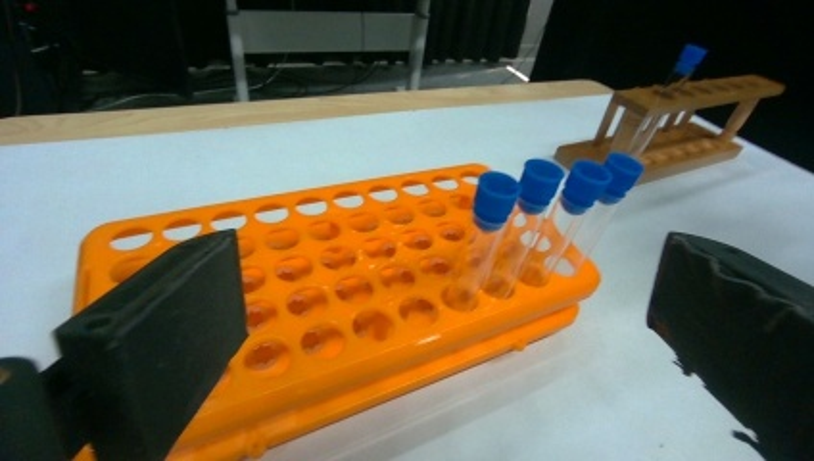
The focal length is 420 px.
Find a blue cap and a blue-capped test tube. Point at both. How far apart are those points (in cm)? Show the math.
Blue cap: pixel (498, 187), depth ≈ 16.0 cm
Blue-capped test tube: pixel (588, 175), depth ≈ 17.6 cm
Offset in the image plane ≈ 4.3 cm
Depth offset = 17.6 - 16.0 = 1.6 cm
Straight-line distance = sqrt(offset in the image plane^2 + depth offset^2) = sqrt(4.3^2 + 1.6^2) = 4.6 cm
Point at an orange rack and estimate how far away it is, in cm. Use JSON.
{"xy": [352, 244], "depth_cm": 21.8}
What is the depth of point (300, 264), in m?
0.21
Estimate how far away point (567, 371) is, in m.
0.23
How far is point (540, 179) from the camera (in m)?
0.16
